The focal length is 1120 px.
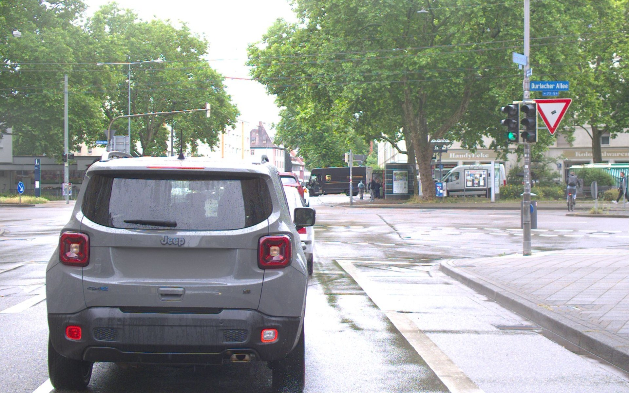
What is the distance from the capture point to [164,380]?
820cm

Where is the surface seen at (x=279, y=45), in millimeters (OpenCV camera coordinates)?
(-2008, -9066, 69412)

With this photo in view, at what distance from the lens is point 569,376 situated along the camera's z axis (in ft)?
29.5

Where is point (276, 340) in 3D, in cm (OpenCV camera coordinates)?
(-23, 93, 710)

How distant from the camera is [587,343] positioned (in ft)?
34.5

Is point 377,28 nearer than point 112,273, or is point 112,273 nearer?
point 112,273

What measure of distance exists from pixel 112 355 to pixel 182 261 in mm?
731

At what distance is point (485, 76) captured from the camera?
69424 millimetres

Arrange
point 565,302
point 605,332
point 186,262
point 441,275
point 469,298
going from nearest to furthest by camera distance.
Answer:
point 186,262 → point 605,332 → point 565,302 → point 469,298 → point 441,275

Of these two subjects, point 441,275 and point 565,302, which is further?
point 441,275

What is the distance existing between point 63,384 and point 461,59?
191ft

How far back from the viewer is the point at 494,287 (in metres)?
15.4

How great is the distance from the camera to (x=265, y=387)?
7127 millimetres

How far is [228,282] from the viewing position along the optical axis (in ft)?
23.1

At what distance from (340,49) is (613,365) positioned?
56632 mm

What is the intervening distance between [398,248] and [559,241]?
14.9 feet

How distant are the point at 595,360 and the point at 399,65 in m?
54.9

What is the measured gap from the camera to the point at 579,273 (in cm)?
1698

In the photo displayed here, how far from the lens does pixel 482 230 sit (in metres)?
31.5

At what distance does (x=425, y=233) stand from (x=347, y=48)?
34.8 meters

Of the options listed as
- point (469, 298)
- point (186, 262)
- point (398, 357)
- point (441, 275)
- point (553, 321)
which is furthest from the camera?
point (441, 275)

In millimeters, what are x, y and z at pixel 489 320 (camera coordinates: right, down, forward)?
(2007, 1437, 12720)

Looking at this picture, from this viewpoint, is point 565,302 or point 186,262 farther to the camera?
point 565,302
